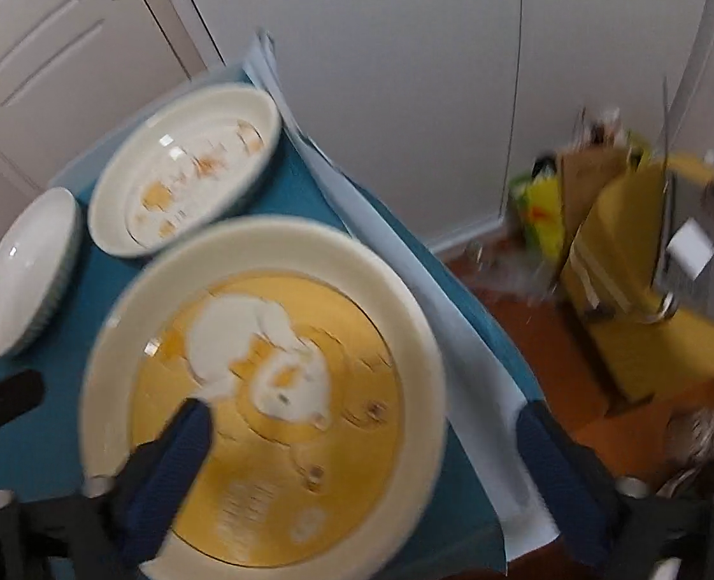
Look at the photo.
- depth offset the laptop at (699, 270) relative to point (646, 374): -0.162 m.
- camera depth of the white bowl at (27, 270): 0.317 m.
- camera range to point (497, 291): 0.998 m.
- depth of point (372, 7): 0.464 m.
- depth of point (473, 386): 0.193 m.
